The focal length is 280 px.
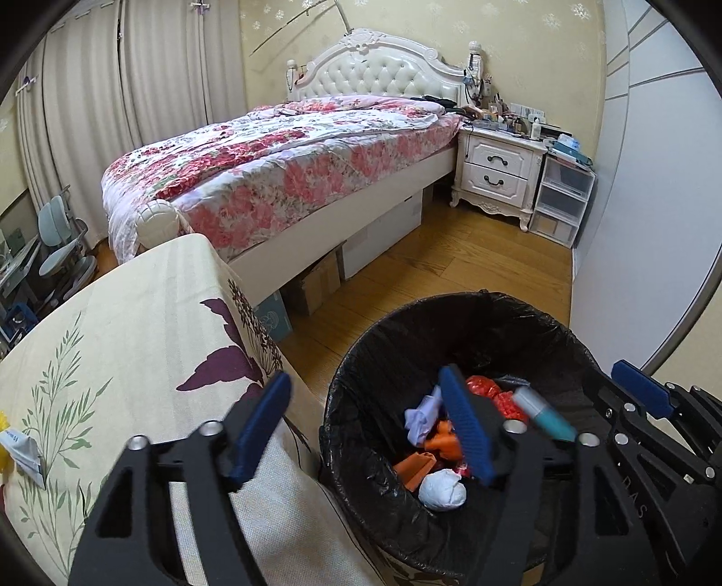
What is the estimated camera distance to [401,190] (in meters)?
1.129

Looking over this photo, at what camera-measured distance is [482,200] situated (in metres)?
1.507

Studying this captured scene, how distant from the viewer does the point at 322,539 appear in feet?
0.293

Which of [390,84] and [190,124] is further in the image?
[190,124]

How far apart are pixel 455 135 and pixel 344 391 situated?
160.7cm

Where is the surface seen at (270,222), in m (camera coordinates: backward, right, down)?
(-0.650, -0.233, -0.204)

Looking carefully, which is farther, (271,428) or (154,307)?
(154,307)

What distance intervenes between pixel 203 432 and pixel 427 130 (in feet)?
4.369

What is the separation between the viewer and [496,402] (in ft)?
0.816

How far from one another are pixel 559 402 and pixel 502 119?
5.837ft

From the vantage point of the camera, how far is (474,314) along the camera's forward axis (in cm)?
28.6

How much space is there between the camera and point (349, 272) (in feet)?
3.759

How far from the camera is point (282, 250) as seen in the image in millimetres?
733

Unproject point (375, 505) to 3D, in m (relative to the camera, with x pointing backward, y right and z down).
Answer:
(-0.167, 0.010, 0.152)

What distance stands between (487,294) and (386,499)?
0.723ft

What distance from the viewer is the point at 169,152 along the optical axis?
942mm

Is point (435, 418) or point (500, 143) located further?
point (500, 143)
